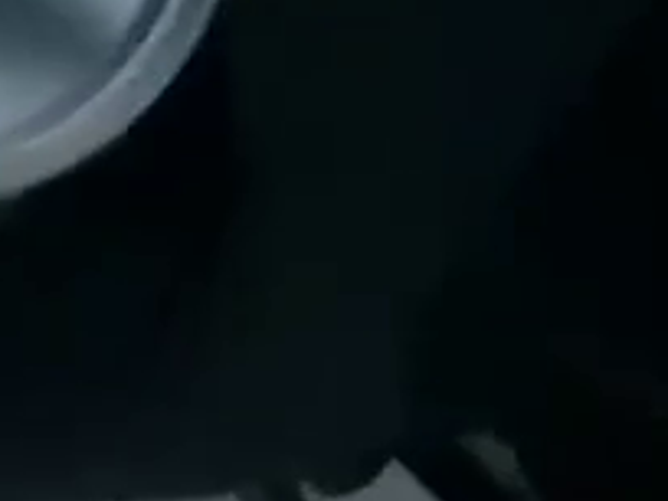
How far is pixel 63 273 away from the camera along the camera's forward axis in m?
0.257

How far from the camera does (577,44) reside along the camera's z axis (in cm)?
31.8

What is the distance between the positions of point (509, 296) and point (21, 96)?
0.807ft

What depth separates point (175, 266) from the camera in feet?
0.904

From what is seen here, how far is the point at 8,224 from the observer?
239 millimetres

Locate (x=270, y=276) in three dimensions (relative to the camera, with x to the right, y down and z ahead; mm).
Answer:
(-18, 7, 296)

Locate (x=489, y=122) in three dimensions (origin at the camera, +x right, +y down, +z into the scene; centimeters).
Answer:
(4.2, -3.6, 31.5)

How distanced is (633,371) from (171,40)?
69mm

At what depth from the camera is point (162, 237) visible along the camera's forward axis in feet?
0.880

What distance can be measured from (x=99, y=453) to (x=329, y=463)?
0.086 m

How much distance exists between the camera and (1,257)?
0.242m

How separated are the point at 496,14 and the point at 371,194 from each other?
0.058 metres

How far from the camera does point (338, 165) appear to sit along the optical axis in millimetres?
291

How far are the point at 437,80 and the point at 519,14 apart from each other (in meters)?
0.028

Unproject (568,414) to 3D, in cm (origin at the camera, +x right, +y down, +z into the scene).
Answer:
(2.0, 1.4, 10.3)

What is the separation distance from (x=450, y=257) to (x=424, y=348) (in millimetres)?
32

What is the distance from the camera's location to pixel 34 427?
275 millimetres

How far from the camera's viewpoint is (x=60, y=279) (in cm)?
25.6
